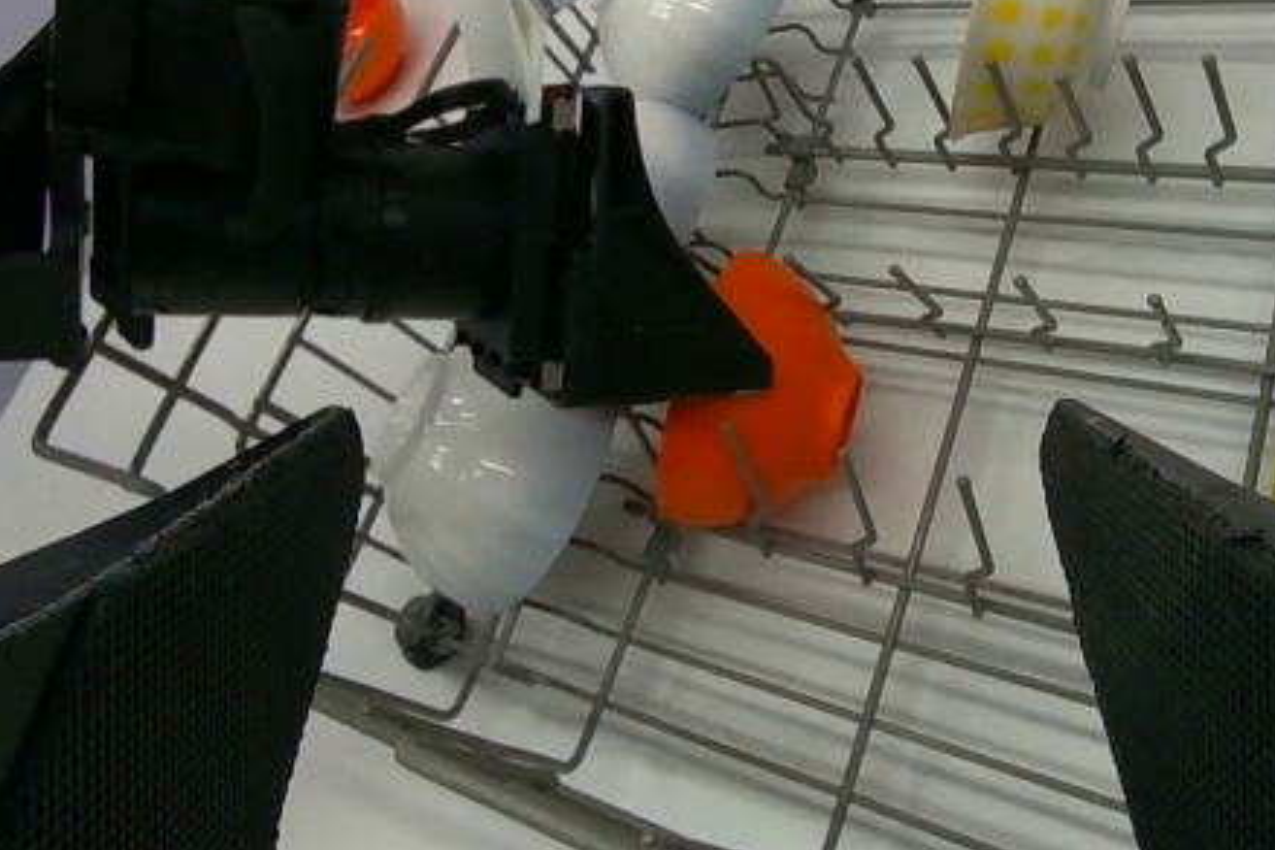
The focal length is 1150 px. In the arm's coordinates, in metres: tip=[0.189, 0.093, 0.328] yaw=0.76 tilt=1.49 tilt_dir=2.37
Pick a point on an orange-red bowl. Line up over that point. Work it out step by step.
Orange-red bowl: pixel (761, 406)
Spot straight below the gripper: (1114, 794)
Error right in the picture ~ -0.089 m
Error up in the picture ~ 0.126 m
Picture right, in the arm's axes = (cos(yaw), sin(yaw)) = (cos(0.76), sin(0.76)) = (0.725, 0.689)
Picture up, in the arm's axes = (-sin(yaw), cos(yaw)) = (-0.689, 0.725)
Move = error right * picture right + error up * picture up = -0.089 * (0.725, 0.689) + 0.126 * (-0.689, 0.725) = (-0.151, 0.030) m
Target = tip + move = (0.189, 0.093) + (-0.151, 0.030) = (0.038, 0.123) m
Length of the move = sqrt((-0.151)**2 + 0.030**2) = 0.154 m
Lined up before moving (within 0.02 m)? 0.154 >= 0.02, so no
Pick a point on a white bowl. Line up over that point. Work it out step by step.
White bowl: pixel (487, 464)
Spot straight below the gripper: (1114, 794)
Error right in the picture ~ -0.189 m
Error up in the picture ~ 0.112 m
Picture right, in the arm's axes = (cos(yaw), sin(yaw)) = (cos(0.76), sin(0.76)) = (0.725, 0.689)
Picture up, in the arm's axes = (-sin(yaw), cos(yaw)) = (-0.689, 0.725)
Move = error right * picture right + error up * picture up = -0.189 * (0.725, 0.689) + 0.112 * (-0.689, 0.725) = (-0.214, -0.049) m
Target = tip + move = (0.189, 0.093) + (-0.214, -0.049) = (-0.025, 0.044) m
Length of the move = sqrt((-0.214)**2 + (-0.049)**2) = 0.220 m
Lined up before moving (within 0.02 m)? 0.220 >= 0.02, so no
